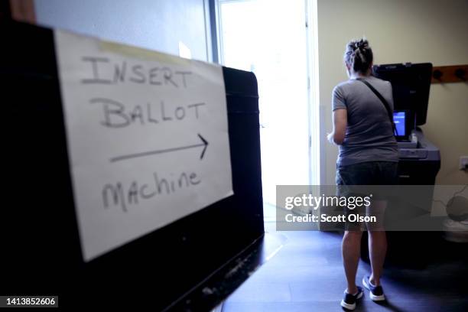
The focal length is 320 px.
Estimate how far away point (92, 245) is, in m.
0.702
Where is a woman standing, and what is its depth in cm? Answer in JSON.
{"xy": [362, 157], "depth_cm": 199.1}
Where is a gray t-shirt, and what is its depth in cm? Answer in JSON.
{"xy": [365, 122], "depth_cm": 196.7}
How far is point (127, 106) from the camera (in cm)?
73.4
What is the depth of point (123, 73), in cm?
73.1
